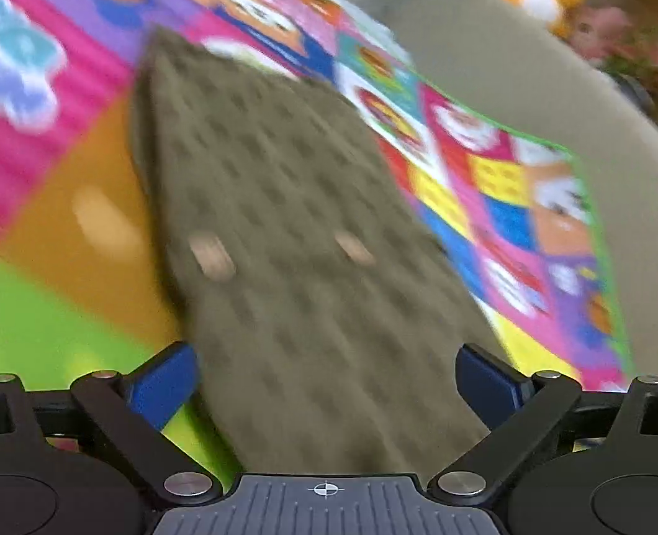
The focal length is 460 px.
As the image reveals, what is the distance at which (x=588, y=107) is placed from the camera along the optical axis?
75.6 centimetres

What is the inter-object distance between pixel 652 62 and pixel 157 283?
1.137 m

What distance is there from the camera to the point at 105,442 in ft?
0.241

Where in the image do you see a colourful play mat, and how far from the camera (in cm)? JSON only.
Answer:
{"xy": [31, 212], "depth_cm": 16.8}

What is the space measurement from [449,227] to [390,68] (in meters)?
0.470

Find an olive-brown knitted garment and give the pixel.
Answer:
[280,212]

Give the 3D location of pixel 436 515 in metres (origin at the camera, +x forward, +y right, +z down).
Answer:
(0.053, 0.014, 0.032)

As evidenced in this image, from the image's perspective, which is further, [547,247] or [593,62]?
[593,62]

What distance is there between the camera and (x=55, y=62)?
225 millimetres

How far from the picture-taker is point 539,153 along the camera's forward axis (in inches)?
30.56

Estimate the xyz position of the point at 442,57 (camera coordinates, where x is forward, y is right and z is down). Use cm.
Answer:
(111.5, 30.2, -55.1)

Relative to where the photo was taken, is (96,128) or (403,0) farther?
(403,0)

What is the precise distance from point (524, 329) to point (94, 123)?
463mm

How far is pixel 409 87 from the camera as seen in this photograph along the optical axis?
2.707 ft

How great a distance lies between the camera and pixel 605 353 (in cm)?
57.1

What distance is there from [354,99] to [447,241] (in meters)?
0.239

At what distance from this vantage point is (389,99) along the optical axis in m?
0.712

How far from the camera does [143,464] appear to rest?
0.065 meters
